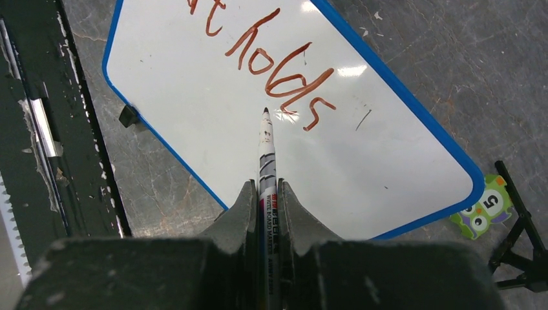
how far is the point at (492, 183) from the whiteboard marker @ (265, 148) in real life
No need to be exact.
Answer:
300 millimetres
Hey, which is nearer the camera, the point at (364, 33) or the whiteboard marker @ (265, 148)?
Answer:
the whiteboard marker @ (265, 148)
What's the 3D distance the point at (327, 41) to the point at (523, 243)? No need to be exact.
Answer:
355 millimetres
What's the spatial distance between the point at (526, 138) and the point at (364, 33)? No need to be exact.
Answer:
232 millimetres
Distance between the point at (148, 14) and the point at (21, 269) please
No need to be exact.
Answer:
328 millimetres
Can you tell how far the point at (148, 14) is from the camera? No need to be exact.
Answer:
225 millimetres
